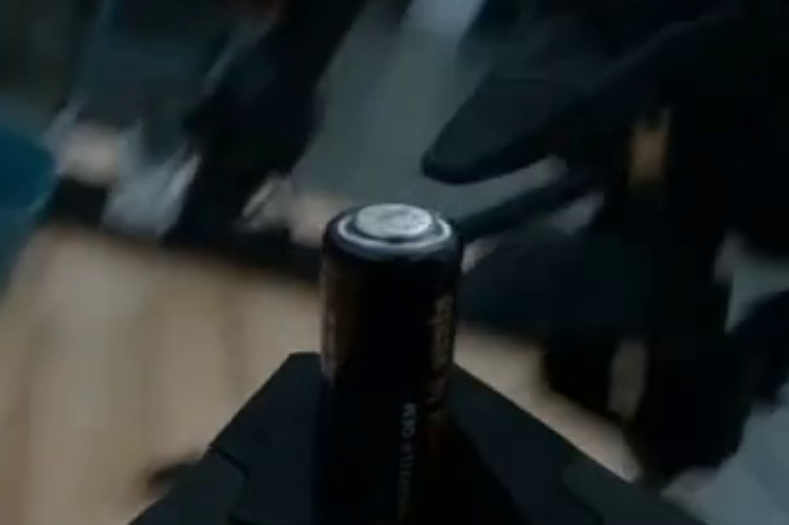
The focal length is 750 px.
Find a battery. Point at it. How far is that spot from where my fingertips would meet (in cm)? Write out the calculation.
Where the fingertips would meet: at (363, 390), depth ≈ 11.0 cm
Battery: at (394, 250), depth ≈ 7.5 cm
Ahead = object depth - fingertip depth = 7.5 - 11.0 = -3.5 cm
Right of the fingertips ≈ 0.0 cm
Down from the fingertips ≈ -2.0 cm
Straight-line distance = √(ahead² + right² + down²) = √((-3.5)² + 0.0² + (-2.0)²) = 4.0 cm
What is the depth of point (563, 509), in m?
0.062
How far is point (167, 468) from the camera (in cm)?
42.9
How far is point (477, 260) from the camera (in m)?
0.195
